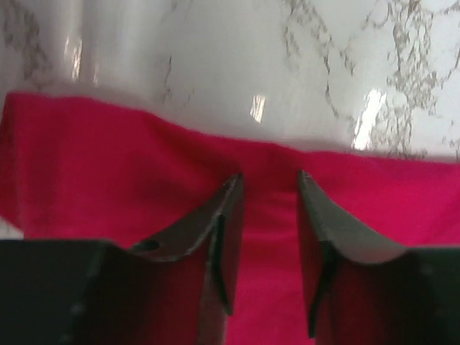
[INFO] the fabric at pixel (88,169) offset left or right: left 6.7 centimetres
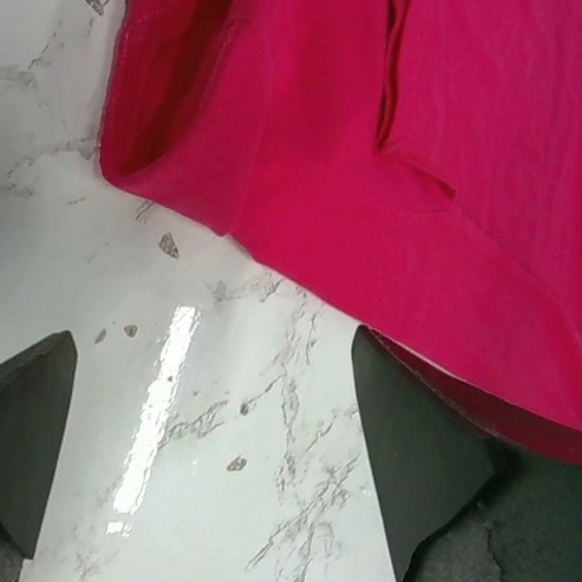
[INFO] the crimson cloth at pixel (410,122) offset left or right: right 9.6 centimetres
